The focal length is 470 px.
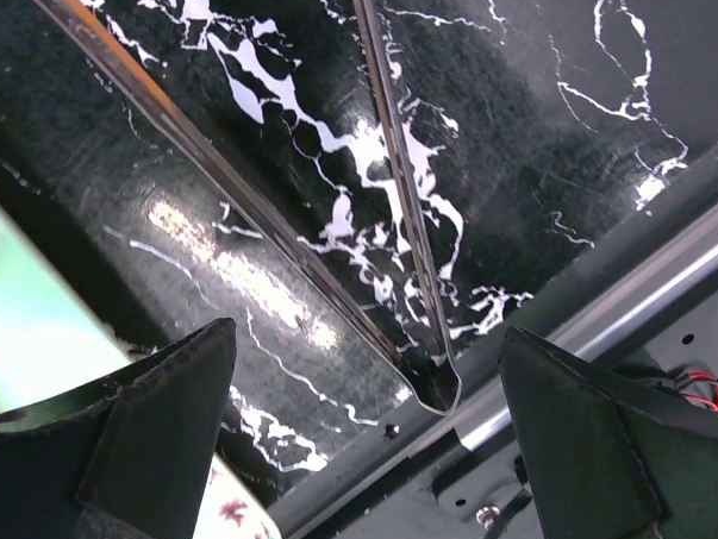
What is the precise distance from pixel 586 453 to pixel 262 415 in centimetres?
16.2

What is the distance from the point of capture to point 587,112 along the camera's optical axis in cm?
17.3

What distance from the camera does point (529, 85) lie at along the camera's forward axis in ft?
0.546

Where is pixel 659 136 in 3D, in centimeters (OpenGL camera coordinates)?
(11.8, 5.3, -18.0)

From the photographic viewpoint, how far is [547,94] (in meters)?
0.169

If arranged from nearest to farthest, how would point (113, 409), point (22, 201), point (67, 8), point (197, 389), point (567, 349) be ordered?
1. point (113, 409)
2. point (197, 389)
3. point (67, 8)
4. point (22, 201)
5. point (567, 349)

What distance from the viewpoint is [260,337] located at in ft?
0.655

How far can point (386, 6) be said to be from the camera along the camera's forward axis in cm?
15.1

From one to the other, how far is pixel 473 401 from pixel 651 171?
0.453 ft

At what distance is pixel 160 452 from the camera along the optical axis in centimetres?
9.9

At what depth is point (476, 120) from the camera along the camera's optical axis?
0.558 ft

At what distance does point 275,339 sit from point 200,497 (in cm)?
8.5

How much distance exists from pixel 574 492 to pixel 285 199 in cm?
13.0

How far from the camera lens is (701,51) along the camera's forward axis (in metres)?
0.168

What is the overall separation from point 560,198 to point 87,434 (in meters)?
0.177

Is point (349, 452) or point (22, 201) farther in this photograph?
point (349, 452)

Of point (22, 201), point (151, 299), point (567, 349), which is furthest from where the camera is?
point (567, 349)

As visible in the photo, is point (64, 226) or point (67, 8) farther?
point (64, 226)

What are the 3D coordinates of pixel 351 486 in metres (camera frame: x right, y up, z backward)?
(-0.004, -0.124, -0.265)

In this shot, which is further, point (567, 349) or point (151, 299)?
point (567, 349)

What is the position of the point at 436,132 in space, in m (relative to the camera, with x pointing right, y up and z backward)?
(0.028, 0.050, -0.170)

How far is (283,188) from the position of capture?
173 mm

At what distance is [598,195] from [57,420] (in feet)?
0.635
